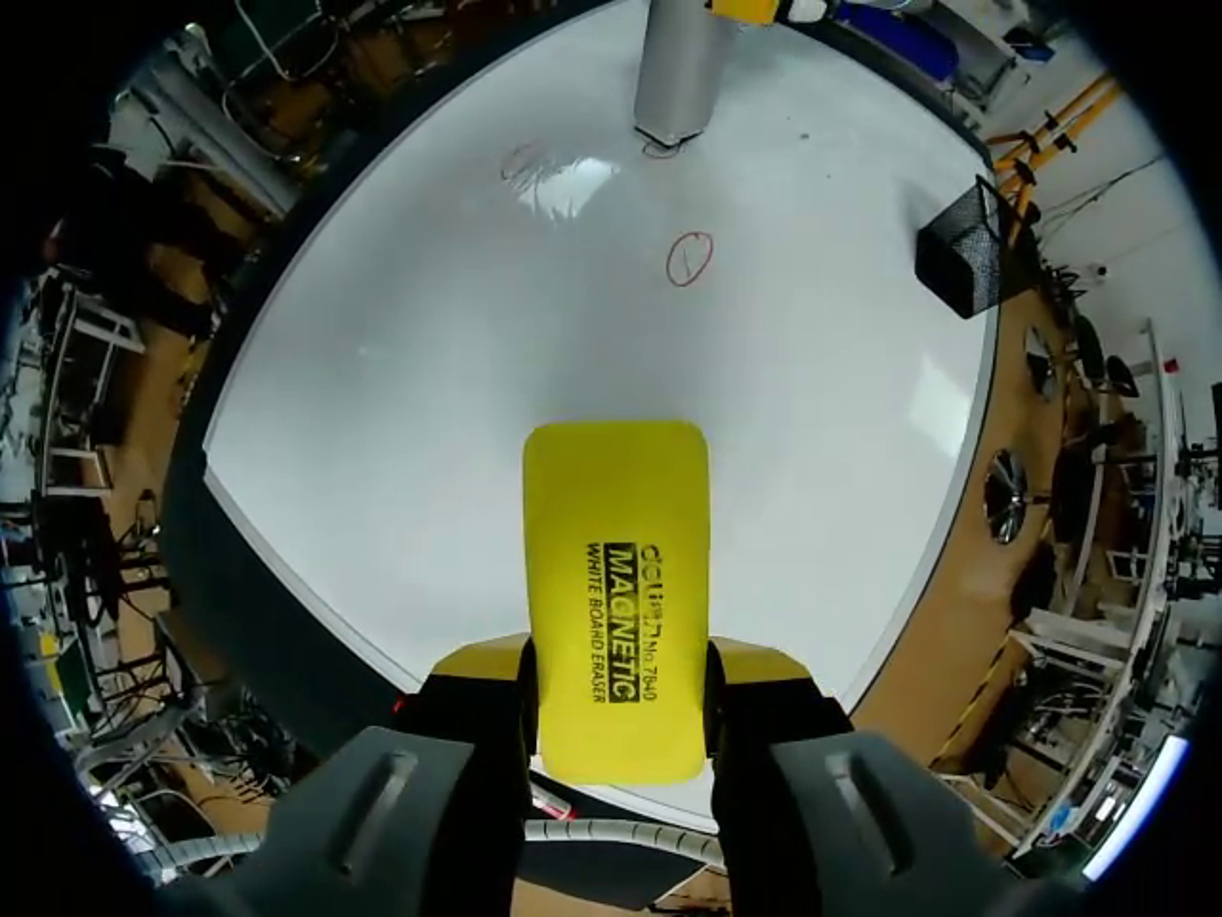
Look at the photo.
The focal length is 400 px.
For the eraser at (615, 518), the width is 4.5 centimeters.
